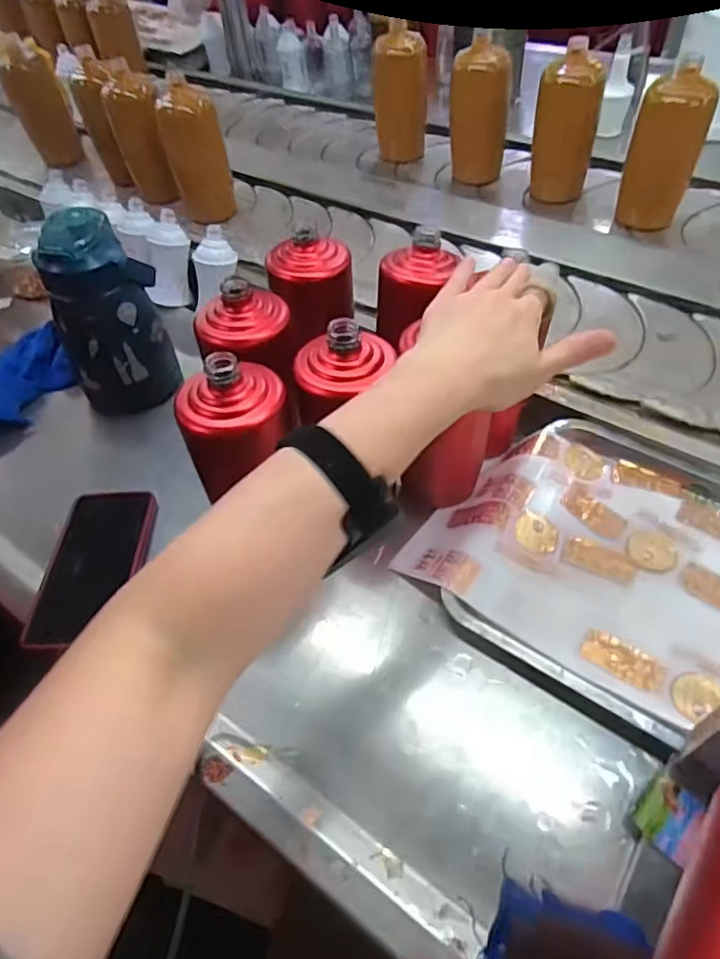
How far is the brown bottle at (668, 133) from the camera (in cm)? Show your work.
Edges: (696, 54), (636, 231)
True size ≈ 24.2 cm
Size in pixels = sqrt((696 - 636)^2 + (231 - 54)^2) = 187 px
Focal length ≈ 590 px
Distance from the camera = focal length * true size / size in pixels = 590 * 24.2 / 187 = 76.4 cm
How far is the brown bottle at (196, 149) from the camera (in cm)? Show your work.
Edges: (174, 73), (214, 223)
True size ≈ 23.1 cm
Size in pixels = sqrt((214 - 174)^2 + (223 - 73)^2) = 155 px
Distance from the camera = focal length * true size / size in pixels = 590 * 23.1 / 155 = 87.9 cm
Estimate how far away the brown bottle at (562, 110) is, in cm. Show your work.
Edges: (579, 36), (552, 204)
True size ≈ 23.9 cm
Size in pixels = sqrt((579 - 552)^2 + (204 - 36)^2) = 170 px
Distance from the camera = focal length * true size / size in pixels = 590 * 23.9 / 170 = 82.9 cm
